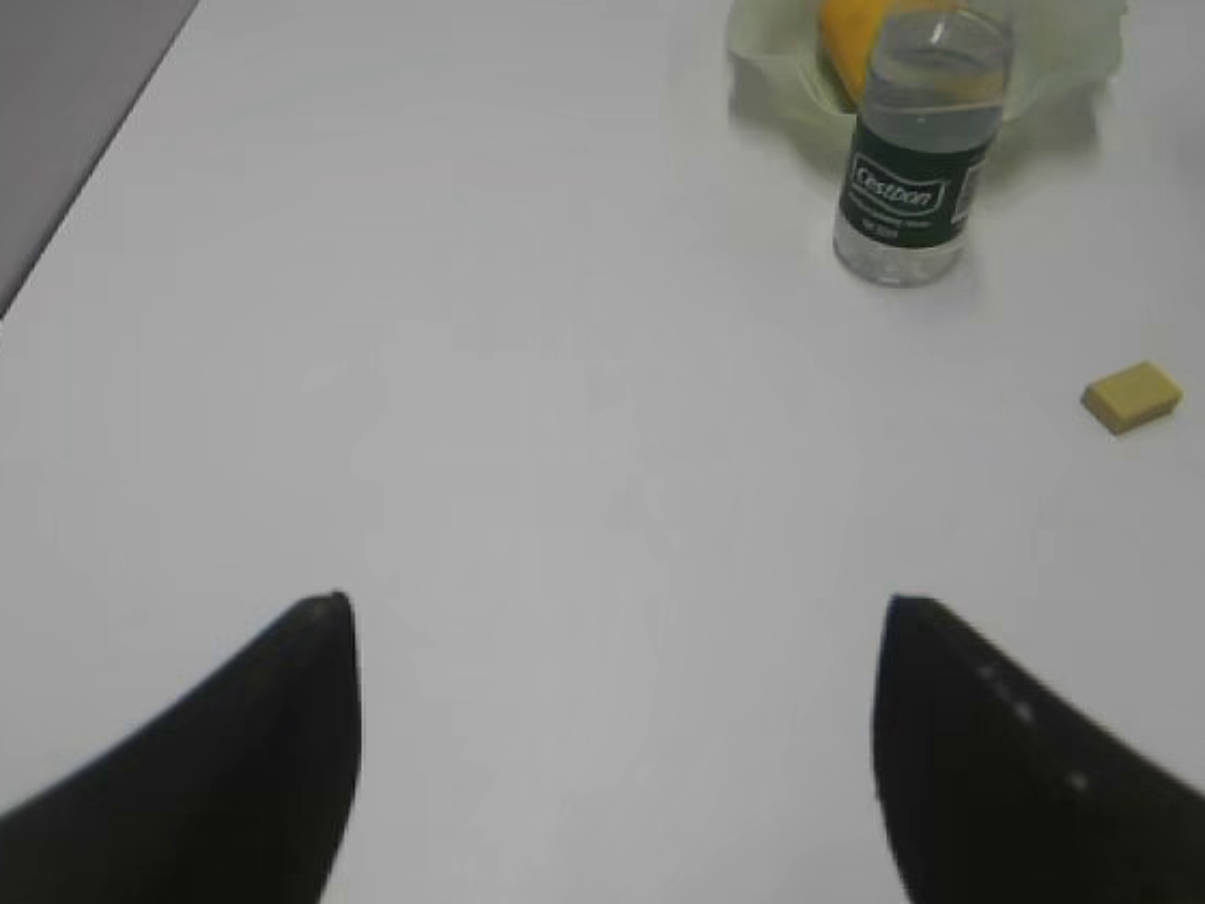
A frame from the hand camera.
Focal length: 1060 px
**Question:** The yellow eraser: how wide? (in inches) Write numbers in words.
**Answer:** one inch

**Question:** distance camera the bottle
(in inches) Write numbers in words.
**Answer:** seventeen inches

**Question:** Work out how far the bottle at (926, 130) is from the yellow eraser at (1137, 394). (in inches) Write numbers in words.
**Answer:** five inches

